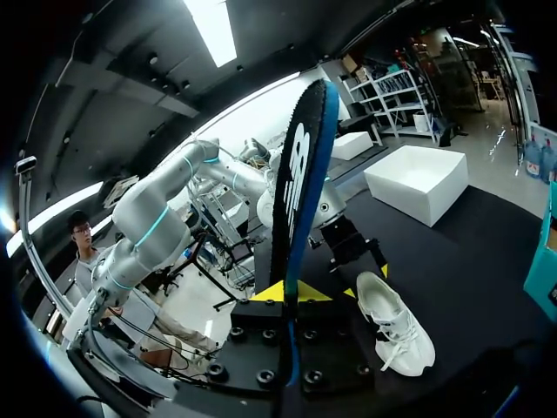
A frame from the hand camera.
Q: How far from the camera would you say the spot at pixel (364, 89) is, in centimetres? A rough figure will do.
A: Approx. 378cm.
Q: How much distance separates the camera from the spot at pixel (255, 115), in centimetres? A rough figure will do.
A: Approx. 405cm.
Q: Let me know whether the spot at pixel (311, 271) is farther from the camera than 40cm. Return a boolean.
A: True
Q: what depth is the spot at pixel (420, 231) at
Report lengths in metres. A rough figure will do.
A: Approx. 0.50m.
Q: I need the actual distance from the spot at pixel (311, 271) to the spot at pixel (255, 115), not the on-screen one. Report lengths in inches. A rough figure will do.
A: Approx. 175in.
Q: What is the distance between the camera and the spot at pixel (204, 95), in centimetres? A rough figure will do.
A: Approx. 359cm.
